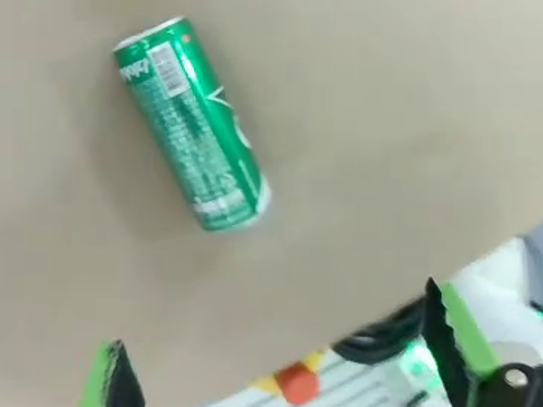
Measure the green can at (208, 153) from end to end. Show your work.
Physical span ≈ 12.9 cm
Opposite edges: (146, 31), (246, 226)
Span in the image = sqrt((246 - 146)^2 + (226 - 31)^2) = 219 px
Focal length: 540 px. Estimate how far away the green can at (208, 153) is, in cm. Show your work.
Distance from the camera = focal length * physical span / span in the image = 540 * 12.9 / 219 = 31.8 cm
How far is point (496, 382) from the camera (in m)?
0.084
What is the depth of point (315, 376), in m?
0.480
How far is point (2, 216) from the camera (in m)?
0.330
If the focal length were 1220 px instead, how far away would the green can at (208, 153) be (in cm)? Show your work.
Distance from the camera = focal length * physical span / span in the image = 1220 * 12.9 / 219 = 71.9 cm
